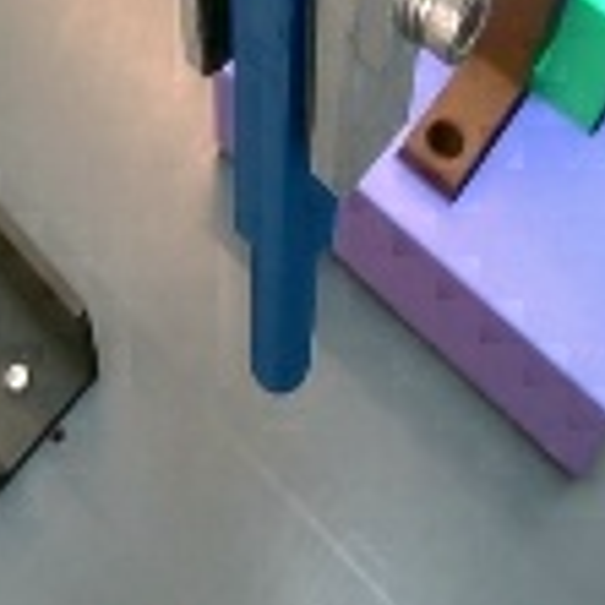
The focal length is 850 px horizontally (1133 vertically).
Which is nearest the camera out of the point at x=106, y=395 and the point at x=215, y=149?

The point at x=106, y=395

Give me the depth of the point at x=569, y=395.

382 millimetres

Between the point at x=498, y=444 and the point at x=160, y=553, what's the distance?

165 millimetres

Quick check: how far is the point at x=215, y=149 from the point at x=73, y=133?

81 millimetres

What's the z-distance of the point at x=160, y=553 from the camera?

384 millimetres

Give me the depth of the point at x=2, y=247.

399 millimetres

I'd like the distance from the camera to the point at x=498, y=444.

419 millimetres

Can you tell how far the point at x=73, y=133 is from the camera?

475 millimetres

